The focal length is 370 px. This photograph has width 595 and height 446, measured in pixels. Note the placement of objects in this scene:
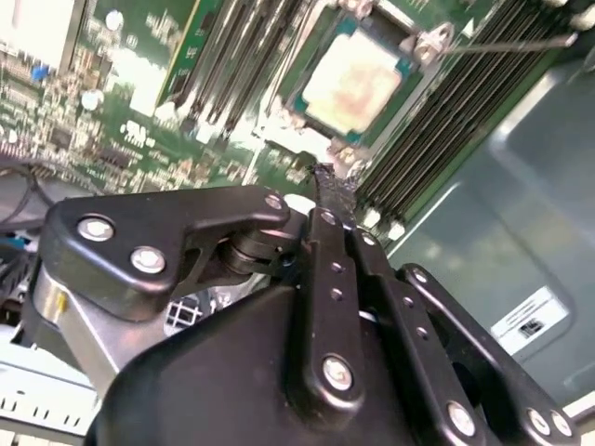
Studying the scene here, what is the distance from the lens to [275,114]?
0.686 feet

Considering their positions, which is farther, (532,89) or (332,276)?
(532,89)

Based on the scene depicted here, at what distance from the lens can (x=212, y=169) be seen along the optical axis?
0.233 metres

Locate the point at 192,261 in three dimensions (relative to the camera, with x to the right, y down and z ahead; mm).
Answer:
(-27, 11, 97)

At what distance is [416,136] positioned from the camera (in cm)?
22.3

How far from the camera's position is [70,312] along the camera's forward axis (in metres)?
0.068

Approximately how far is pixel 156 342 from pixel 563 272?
0.159 meters

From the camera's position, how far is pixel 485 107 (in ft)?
0.698

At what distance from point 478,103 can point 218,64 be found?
0.148 m

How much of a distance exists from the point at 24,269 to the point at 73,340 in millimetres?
174

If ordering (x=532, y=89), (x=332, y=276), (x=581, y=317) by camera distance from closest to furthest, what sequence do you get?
(x=332, y=276)
(x=581, y=317)
(x=532, y=89)

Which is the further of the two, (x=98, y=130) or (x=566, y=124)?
(x=98, y=130)

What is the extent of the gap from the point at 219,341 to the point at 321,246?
0.144 feet

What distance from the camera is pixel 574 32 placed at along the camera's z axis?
19.0cm

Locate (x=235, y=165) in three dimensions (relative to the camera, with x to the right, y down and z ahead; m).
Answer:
(-0.038, -0.035, 0.232)

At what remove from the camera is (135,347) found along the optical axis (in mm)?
65

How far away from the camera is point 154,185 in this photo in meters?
0.238
